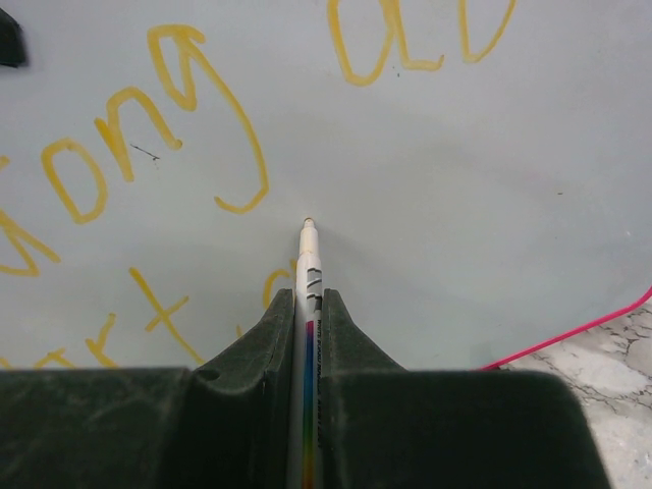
Compare pixel [537, 166] with pixel [632, 291]: which one is closer to the camera?

Pixel [537, 166].

Which one is more in the foreground, pixel [598, 370] or pixel [593, 112]?

Pixel [593, 112].

Is pixel [336, 133] in front of pixel [122, 322], as seen from the camera?

Yes.

What is the depth value of pixel [606, 77]? No need to be exact.

Approximately 17 centimeters.

Pixel [336, 133] is how far from pixel [122, 322]? No need to be exact.

Approximately 14 centimeters.

